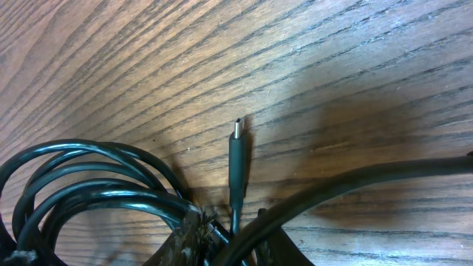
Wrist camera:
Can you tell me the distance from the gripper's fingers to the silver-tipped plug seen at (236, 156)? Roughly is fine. 3 cm
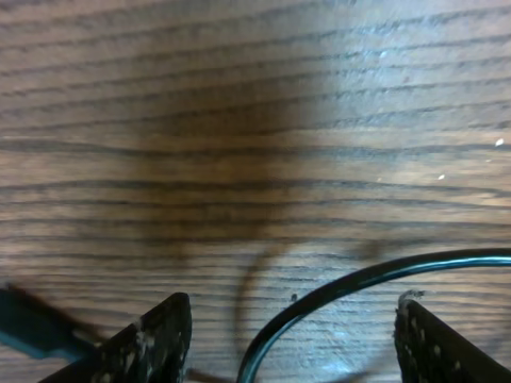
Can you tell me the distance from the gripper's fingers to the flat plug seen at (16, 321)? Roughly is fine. 8 cm
